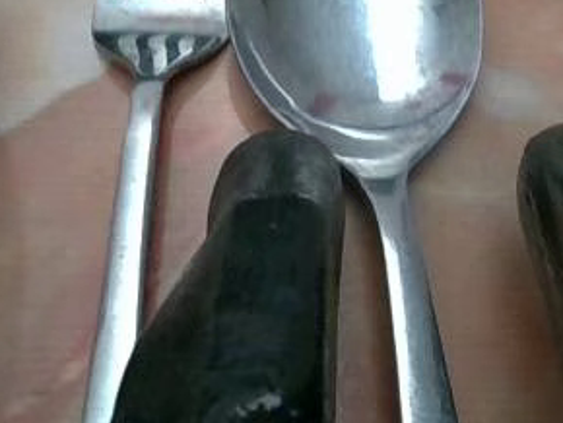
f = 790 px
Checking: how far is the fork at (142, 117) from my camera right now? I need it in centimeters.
about 11.5 cm

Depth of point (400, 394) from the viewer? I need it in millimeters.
about 95 mm

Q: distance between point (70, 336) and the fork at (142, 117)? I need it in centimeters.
about 3.3 cm

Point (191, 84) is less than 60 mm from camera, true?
no

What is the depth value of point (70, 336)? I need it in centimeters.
about 10.3 cm

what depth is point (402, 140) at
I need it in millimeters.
about 118 mm

